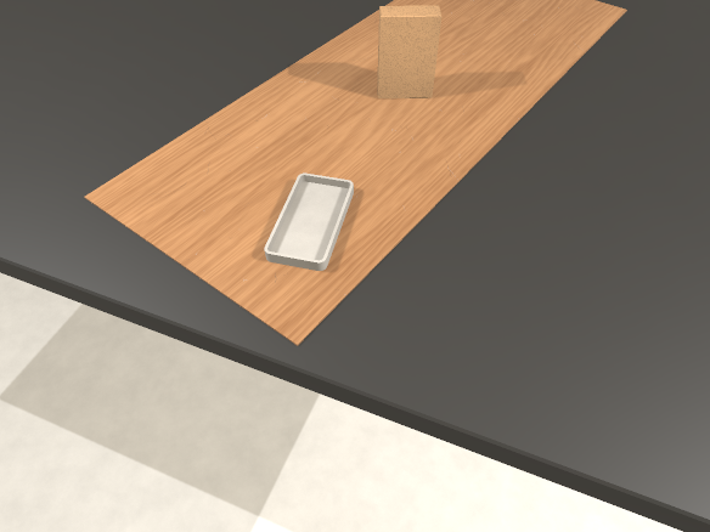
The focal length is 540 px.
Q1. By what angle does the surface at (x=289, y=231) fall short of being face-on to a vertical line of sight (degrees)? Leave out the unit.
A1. 0

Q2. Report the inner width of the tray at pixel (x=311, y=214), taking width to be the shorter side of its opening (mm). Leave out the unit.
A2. 48

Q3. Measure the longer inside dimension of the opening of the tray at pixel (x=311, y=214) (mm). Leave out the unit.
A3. 98

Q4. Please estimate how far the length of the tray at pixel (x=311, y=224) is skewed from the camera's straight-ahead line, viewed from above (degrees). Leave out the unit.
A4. 14

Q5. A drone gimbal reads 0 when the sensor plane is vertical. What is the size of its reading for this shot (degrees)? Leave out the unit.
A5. 50

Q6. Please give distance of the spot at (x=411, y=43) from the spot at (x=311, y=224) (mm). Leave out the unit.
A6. 227

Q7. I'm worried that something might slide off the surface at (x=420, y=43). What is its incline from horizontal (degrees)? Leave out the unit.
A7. 90

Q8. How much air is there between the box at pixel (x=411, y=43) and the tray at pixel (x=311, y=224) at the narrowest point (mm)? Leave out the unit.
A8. 150

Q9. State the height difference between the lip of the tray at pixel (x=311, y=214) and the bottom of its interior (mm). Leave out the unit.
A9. 8

